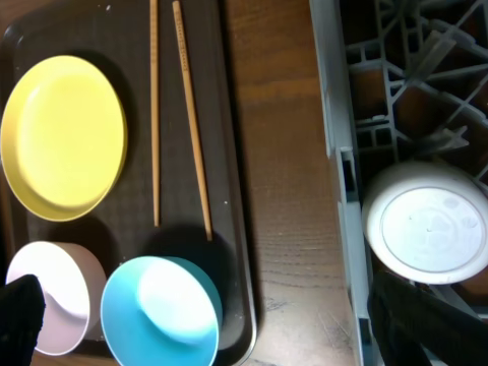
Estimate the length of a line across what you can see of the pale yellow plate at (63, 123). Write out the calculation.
Physical size ≈ 18.3 cm
Edges: (64, 56), (64, 220)
Size in the image = 220 - 56 = 164 px
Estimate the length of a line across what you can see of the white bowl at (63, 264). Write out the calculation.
Physical size ≈ 11.5 cm
Edges: (39, 242), (82, 337)
Size in the image = √((82 - 39)² + (337 - 242)²) = 104 px
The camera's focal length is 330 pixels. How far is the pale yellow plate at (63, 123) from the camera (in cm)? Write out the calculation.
Depth = focal length × physical size / size in the image = 330 × 18.3 / 164 = 36.8 cm
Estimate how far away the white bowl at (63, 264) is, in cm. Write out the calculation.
Depth = focal length × physical size / size in the image = 330 × 11.5 / 104 = 36.5 cm
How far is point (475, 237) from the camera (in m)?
0.157
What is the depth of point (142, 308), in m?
0.350
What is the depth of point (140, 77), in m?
0.345
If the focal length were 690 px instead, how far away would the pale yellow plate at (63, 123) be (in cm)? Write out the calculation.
Depth = focal length × physical size / size in the image = 690 × 18.3 / 164 = 77.0 cm
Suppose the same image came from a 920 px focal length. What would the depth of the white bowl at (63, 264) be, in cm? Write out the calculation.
Depth = focal length × physical size / size in the image = 920 × 11.5 / 104 = 101.7 cm
